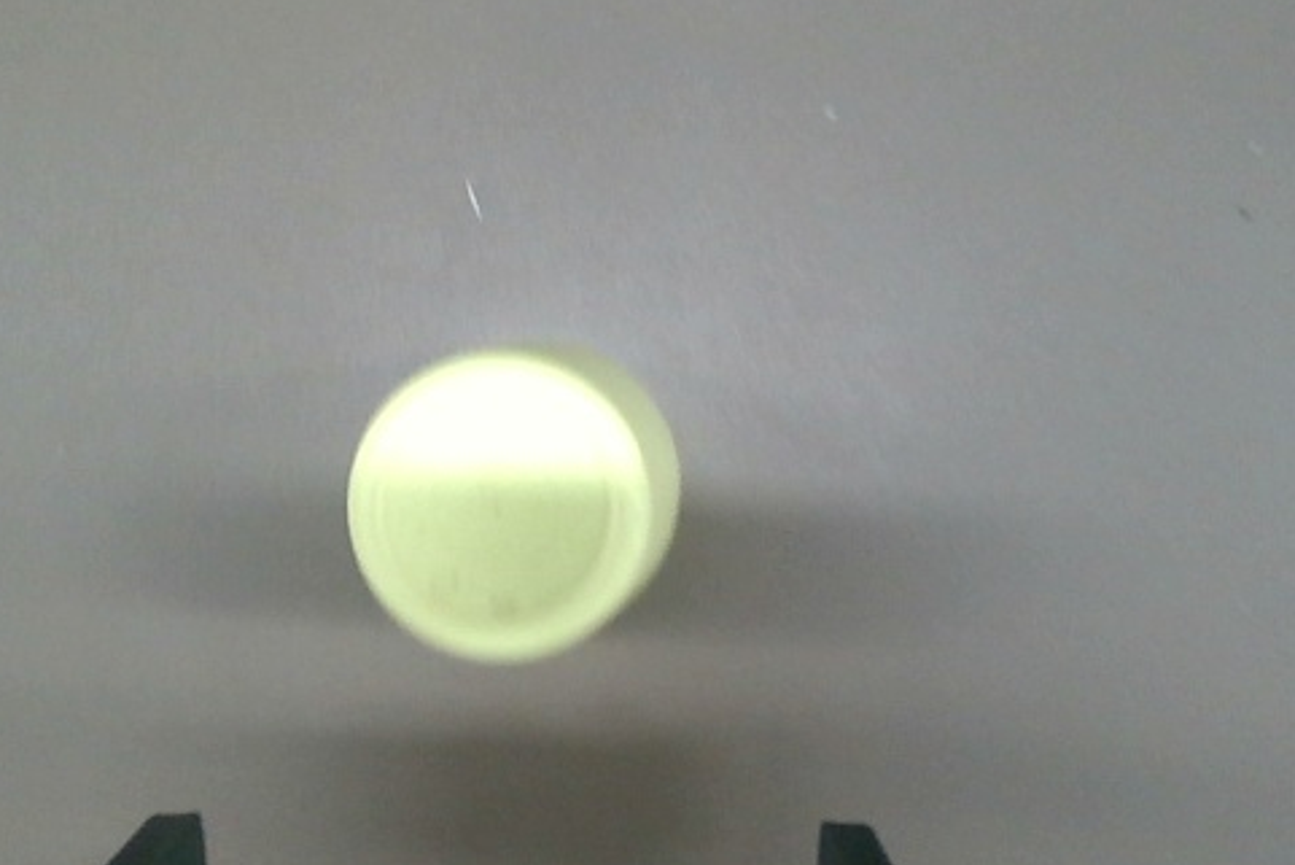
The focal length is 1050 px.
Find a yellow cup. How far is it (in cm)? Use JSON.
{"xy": [515, 475], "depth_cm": 18.8}
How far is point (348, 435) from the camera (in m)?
0.274
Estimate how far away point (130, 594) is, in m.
0.276
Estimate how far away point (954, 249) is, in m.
0.269
